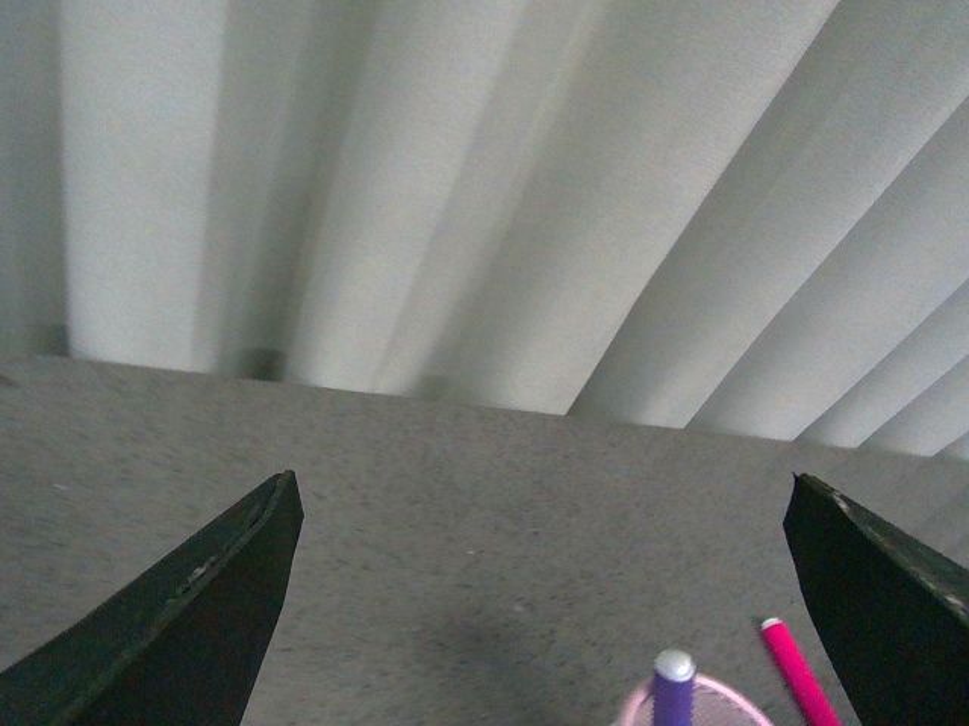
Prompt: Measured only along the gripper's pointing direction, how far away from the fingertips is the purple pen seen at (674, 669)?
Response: About 66 mm

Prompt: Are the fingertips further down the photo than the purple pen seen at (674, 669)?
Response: No

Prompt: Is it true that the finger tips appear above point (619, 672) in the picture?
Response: Yes

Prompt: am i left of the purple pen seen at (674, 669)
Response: Yes

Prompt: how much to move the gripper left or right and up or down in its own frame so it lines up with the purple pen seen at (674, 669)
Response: 65 mm right / 147 mm down

